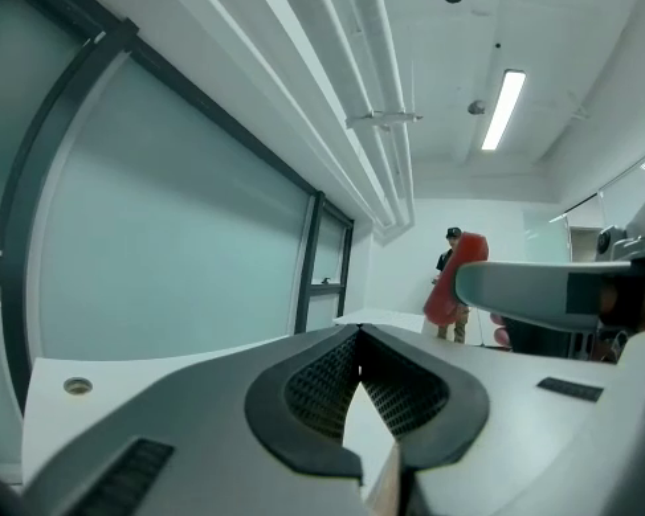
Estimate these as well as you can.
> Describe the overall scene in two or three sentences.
A wide-angle view looks past a gripper with dark, textured pads toward a white room with large frosted windows on the left. Pipes run along the ceiling near a bright rectangular light. A person in a cap stands in the background, partly hidden by a red object at the end of a pale arm-like shape.
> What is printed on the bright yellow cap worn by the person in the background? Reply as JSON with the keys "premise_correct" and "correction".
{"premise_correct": false, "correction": "The person's cap is dark, not bright yellow."}
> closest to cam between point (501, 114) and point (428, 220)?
point (501, 114)
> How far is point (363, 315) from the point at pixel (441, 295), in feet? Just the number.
5.3
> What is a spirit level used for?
A spirit level is used to check whether a surface is perfectly horizontal or vertical.
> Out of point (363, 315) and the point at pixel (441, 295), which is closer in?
point at pixel (441, 295)
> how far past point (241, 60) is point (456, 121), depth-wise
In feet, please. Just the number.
4.6
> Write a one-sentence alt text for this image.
Wide-angle view over a gripper's dark jaws into a white room with frosted windows and a person in the background.
